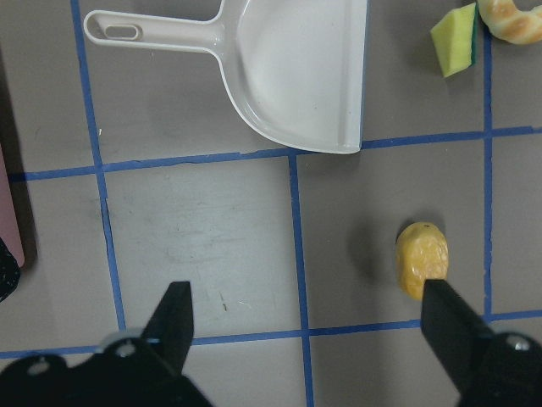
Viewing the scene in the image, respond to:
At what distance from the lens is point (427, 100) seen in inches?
18.77

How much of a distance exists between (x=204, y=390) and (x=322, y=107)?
382 millimetres

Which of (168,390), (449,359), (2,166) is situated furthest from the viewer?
(2,166)

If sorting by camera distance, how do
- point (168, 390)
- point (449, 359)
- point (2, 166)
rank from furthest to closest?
point (2, 166)
point (449, 359)
point (168, 390)

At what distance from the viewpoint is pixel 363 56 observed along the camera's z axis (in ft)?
1.50

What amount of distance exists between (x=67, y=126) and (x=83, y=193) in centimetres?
8.4

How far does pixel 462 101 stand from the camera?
1.564 ft

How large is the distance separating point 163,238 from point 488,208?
0.41 meters

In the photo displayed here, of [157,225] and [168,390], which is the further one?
[157,225]

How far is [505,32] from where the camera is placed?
0.44 meters

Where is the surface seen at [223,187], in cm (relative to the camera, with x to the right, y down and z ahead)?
(-6.3, -1.8, 48.5)

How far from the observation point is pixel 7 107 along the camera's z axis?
481 millimetres

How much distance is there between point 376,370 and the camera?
19.46 inches

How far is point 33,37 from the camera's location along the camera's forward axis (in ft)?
1.56

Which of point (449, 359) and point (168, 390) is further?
point (449, 359)

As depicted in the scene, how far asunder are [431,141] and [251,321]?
316 millimetres

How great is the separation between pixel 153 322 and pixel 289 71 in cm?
39.5

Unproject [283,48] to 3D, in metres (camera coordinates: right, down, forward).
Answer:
(0.010, -0.179, 0.455)

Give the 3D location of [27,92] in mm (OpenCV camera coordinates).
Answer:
(-304, -135, 480)

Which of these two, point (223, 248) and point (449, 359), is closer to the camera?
point (449, 359)

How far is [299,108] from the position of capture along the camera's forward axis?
46.1 cm

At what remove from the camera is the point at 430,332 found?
136 mm

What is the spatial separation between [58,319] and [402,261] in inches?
17.06
